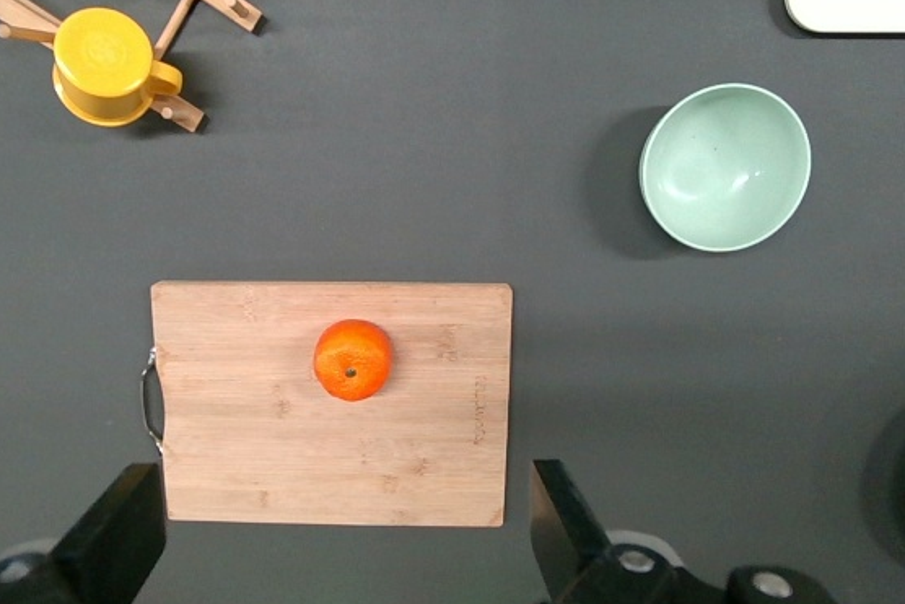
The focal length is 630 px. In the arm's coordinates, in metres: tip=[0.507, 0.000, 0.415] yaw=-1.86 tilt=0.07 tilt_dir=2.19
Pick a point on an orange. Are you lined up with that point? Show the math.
Orange: pixel (354, 347)
Where the gripper would land: (398, 265)
Gap right in the picture ≈ -0.038 m
Gap up in the picture ≈ -0.062 m
Picture right, in the arm's axes = (cos(yaw), sin(yaw)) = (cos(-1.86), sin(-1.86)) = (-0.285, -0.958)
Picture up, in the arm's axes = (-sin(yaw), cos(yaw)) = (0.958, -0.285)
Move = gap right * picture right + gap up * picture up = -0.038 * (-0.285, -0.958) + (-0.062) * (0.958, -0.285) = (-0.049, 0.054) m
Goal = tip + move = (0.507, 0.000) + (-0.049, 0.054) = (0.458, 0.054) m
Length of the move = sqrt((-0.049)^2 + 0.054^2) = 0.073 m
Lined up (within 0.02 m)? 0.073 >= 0.02, so no
